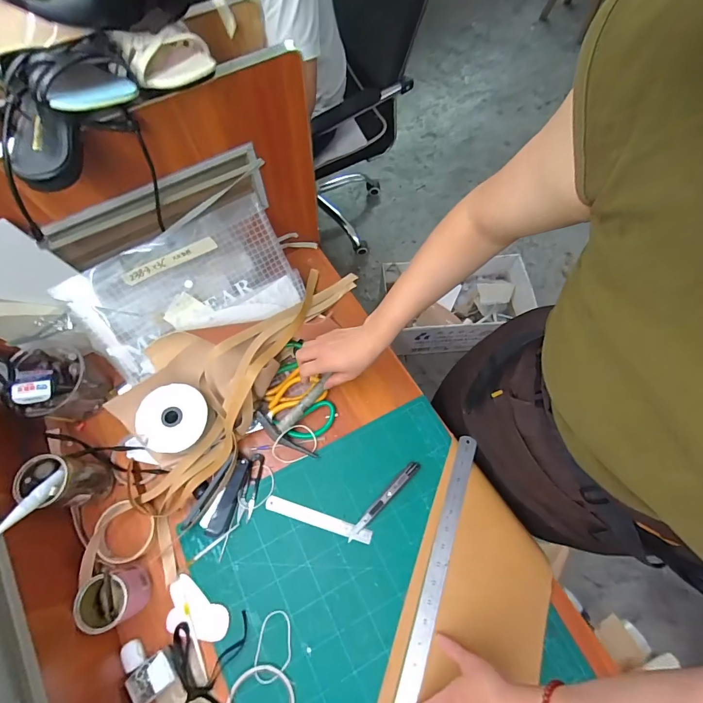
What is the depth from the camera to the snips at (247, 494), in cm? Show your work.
Edges: (256, 453), (245, 520)
True size across the line of sight ≈ 10.9 cm
Size in pixels = √((256 − 245)² + (520 − 453)²) = 68 px
Focal length ≈ 380 px
Depth = focal length × true size ÷ size in pixels = 380 × 10.9 ÷ 68 = 60.9 cm
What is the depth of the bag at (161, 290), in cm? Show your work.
Edges: (88, 337), (278, 242)
True size across the line of sight ≈ 34.1 cm
Size in pixels = √((278 − 88)² + (337 − 242)²) = 212 px
Depth = focal length × true size ÷ size in pixels = 380 × 34.1 ÷ 212 = 61.1 cm
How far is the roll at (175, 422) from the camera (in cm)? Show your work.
Edges: (134, 419), (208, 419)
True size across the line of sight ≈ 11.1 cm
Size in pixels = 208 − 134 = 74 px
Depth = focal length × true size ÷ size in pixels = 380 × 11.1 ÷ 74 = 57.0 cm
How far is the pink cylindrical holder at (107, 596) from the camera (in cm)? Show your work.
Edges: (73, 617), (150, 579)
True size across the line of sight ≈ 11.8 cm
Size in pixels = √((150 − 73)² + (617 − 579)²) = 86 px
Depth = focal length × true size ÷ size in pixels = 380 × 11.8 ÷ 86 = 52.1 cm
